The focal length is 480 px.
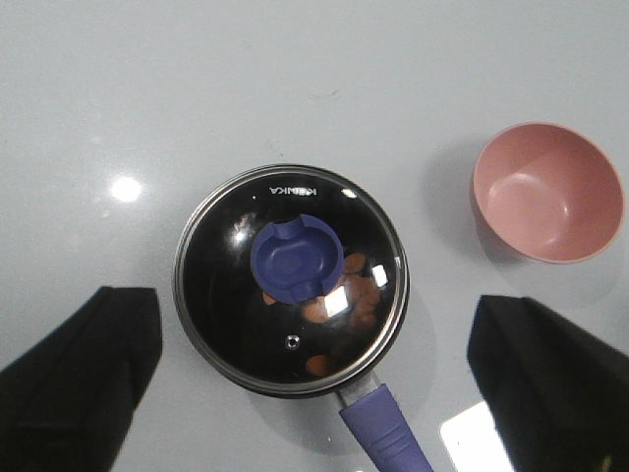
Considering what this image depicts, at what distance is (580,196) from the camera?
17.93 inches

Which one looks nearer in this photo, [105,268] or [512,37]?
[105,268]

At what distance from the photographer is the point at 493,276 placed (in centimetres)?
45.4

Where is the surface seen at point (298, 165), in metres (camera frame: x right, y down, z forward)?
(-0.014, -0.039, 0.387)

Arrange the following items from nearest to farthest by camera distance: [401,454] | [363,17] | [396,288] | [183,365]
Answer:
[401,454], [396,288], [183,365], [363,17]

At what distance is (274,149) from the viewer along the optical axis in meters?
0.486

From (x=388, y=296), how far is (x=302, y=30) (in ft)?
1.080

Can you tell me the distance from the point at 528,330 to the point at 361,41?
494mm

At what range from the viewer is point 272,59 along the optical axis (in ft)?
1.711

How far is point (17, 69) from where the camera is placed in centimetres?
49.8

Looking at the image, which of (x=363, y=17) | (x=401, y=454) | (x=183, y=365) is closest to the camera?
(x=401, y=454)

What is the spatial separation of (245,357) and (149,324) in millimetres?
251

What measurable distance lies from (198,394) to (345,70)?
1.157 feet

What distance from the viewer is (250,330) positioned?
13.21 inches

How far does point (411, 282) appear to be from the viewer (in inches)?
17.57

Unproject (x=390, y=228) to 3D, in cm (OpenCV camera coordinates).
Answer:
(5.7, 1.1, 36.6)

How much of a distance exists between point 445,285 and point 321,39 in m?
0.295

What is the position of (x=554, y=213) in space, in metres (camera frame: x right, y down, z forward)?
(0.230, 0.000, 0.467)

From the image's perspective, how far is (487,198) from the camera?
0.465 metres

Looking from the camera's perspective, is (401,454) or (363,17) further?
(363,17)

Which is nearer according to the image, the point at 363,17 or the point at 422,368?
the point at 422,368

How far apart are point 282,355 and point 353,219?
11.2 centimetres

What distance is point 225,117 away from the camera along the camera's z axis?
19.47 inches
